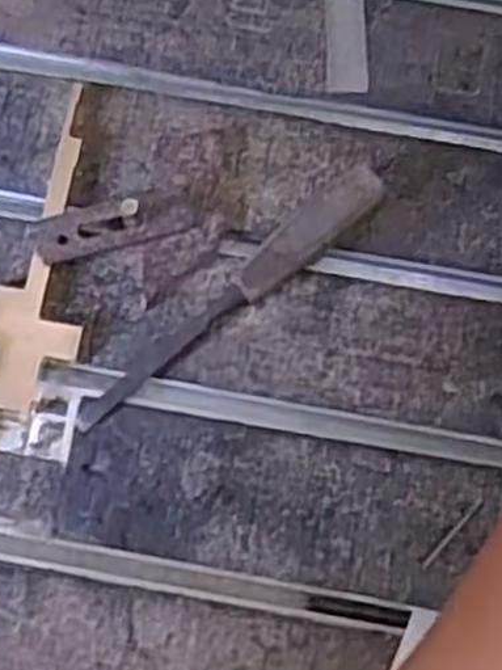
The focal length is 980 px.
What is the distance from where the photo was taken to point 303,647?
22.77 inches

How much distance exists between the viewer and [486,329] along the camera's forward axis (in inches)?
23.94

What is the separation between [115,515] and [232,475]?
71 mm

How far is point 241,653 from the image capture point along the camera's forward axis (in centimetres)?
57.7

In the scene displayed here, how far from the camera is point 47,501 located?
59.1 cm

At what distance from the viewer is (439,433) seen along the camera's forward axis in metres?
0.601

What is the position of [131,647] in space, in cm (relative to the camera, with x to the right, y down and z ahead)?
(-6.6, 17.1, 57.5)

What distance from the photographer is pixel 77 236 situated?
23.73 inches

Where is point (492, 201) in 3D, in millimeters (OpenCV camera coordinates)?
(155, -86, 625)

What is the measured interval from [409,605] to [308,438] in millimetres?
108

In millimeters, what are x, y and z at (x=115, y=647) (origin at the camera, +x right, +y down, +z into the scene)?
(-75, 171, 574)

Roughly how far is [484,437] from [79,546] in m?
0.246

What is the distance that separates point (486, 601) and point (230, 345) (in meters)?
0.255

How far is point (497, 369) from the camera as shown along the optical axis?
0.604m

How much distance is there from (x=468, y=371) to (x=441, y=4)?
0.252 m

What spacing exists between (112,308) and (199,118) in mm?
136

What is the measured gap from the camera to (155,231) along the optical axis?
0.602 metres

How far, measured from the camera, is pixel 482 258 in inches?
24.38
